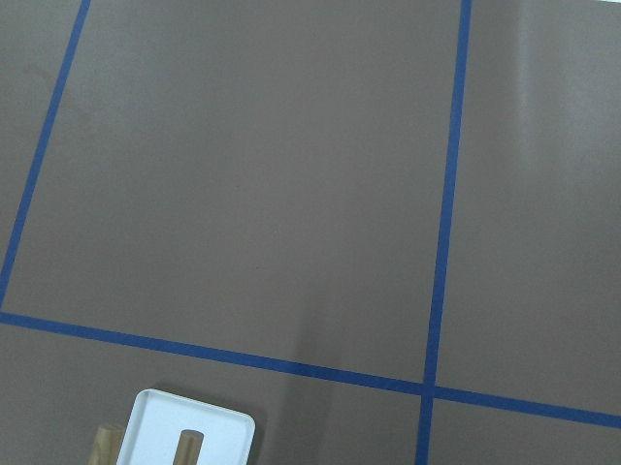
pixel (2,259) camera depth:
0.43 m
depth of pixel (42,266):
0.42 m
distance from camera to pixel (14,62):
0.47 m
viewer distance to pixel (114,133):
0.45 m
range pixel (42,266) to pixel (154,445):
0.20 m
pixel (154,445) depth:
0.38 m
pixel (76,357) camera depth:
0.41 m
